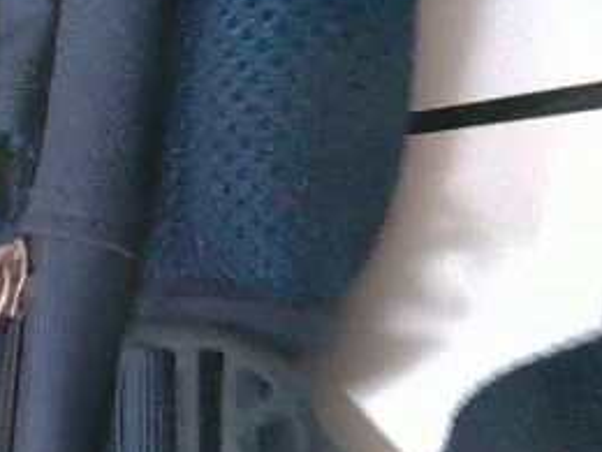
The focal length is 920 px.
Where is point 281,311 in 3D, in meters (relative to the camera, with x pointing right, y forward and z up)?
(-0.003, 0.129, -0.012)

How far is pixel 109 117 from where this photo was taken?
0.485ft

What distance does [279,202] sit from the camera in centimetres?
13.0

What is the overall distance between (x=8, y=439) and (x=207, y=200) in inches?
2.09

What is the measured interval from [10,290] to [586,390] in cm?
9.0

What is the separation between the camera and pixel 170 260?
0.449 feet

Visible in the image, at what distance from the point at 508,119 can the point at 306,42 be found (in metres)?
0.037

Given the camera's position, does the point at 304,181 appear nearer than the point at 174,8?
Yes

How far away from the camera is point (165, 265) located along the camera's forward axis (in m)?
0.137

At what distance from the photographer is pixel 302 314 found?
12.9cm

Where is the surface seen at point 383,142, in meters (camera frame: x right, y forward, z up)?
(0.011, 0.136, 0.011)

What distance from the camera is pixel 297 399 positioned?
0.125m

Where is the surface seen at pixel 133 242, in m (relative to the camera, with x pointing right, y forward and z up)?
(-0.026, 0.143, -0.002)

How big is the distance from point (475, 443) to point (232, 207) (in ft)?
0.153

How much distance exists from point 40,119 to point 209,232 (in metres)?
0.052

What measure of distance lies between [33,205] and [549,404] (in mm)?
86

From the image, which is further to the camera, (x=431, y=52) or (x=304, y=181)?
(x=431, y=52)

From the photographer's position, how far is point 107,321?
0.460 feet

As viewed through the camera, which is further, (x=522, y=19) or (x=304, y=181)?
(x=522, y=19)

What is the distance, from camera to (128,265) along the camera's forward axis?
141 millimetres

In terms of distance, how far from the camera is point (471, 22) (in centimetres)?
15.8
